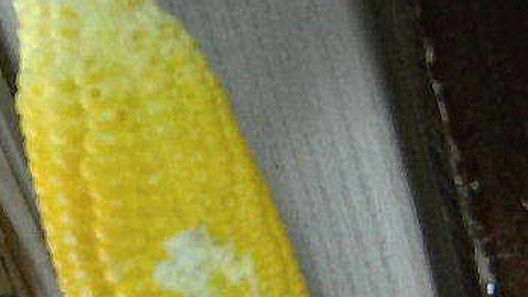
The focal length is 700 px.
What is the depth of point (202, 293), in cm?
13.5
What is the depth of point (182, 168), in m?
0.136
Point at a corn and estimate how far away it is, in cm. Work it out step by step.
Position in the image: (182, 281)
Endpoints: (52, 257), (266, 186)
Size in pixels = √((266 - 52)² + (257 - 186)²) = 225 px
Physical size ≈ 4.6 cm
Depth = focal length × physical size / size in pixels = 700 × 4.6 / 225 = 14.3 cm
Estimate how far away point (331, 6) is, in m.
0.213
